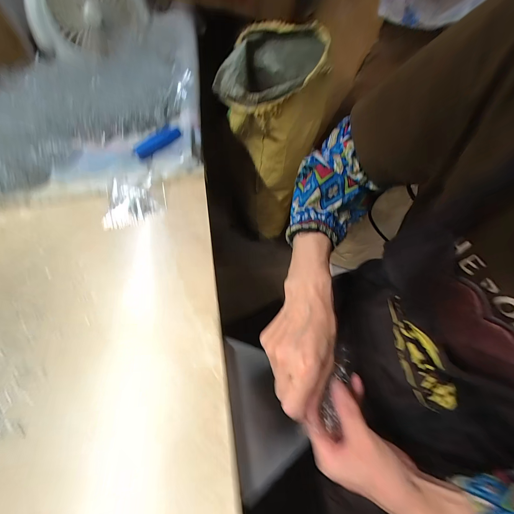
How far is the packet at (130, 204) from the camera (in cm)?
41.9
